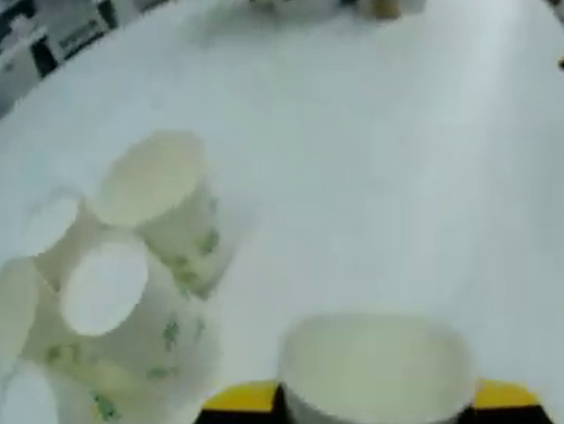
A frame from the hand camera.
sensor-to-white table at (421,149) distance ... 28.2 centimeters
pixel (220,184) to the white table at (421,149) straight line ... 17.9 centimeters
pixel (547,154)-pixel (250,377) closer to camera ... Pixel (250,377)
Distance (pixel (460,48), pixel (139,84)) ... 50.5 centimeters
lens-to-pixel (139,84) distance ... 46.6 centimeters
